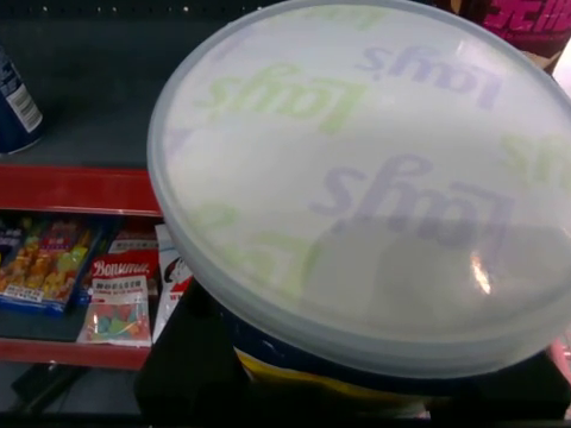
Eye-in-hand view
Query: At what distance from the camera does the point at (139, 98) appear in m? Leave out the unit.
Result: 0.394
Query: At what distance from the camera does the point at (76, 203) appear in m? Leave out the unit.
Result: 0.331
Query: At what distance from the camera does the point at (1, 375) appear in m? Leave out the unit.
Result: 1.003
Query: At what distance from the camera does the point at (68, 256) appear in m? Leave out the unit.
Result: 0.745
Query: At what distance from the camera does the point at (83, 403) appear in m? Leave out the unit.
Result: 0.980
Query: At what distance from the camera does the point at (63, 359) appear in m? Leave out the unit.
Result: 0.685
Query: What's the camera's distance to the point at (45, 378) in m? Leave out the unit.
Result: 0.993
